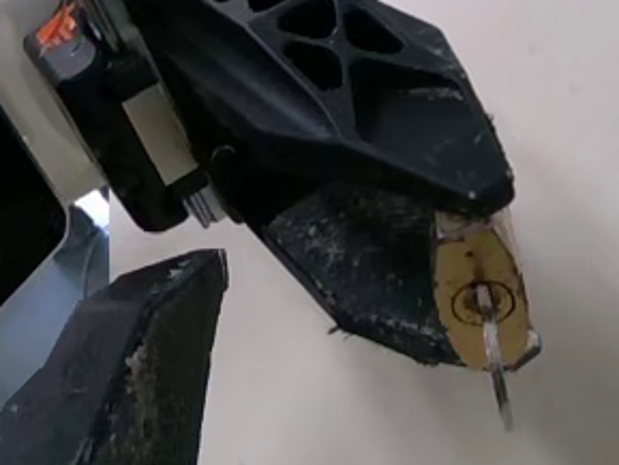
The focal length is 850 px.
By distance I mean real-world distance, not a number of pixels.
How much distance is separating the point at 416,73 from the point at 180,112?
0.188 feet

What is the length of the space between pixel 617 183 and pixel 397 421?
0.322 feet

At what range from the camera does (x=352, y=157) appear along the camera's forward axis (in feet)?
0.339

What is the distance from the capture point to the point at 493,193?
0.319 ft

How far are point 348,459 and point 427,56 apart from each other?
0.530 ft

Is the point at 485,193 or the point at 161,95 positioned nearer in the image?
the point at 485,193

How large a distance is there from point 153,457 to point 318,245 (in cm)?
8.9

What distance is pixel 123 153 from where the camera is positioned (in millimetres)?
155

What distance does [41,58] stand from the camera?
0.495 ft

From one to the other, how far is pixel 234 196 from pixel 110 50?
3.6 centimetres

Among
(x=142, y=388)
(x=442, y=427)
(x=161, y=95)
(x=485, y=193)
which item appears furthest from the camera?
(x=442, y=427)

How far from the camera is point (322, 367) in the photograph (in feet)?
0.895

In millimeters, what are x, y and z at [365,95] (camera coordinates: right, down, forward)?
(7, -18, 109)

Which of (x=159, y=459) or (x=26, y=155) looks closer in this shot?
(x=159, y=459)

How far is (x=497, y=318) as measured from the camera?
0.384 feet

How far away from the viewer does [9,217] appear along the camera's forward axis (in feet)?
0.507

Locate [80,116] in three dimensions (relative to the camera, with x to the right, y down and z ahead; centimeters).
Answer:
(-4.0, -2.0, 15.0)

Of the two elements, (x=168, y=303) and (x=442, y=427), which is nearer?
(x=168, y=303)

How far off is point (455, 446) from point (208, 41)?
0.139 m

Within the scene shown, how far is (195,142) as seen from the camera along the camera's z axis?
156 millimetres

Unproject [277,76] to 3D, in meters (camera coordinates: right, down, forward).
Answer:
(-0.004, -0.021, 0.114)

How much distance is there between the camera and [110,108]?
149 millimetres

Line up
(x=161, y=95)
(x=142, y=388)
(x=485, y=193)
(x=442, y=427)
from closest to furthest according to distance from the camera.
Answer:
(x=142, y=388) < (x=485, y=193) < (x=161, y=95) < (x=442, y=427)
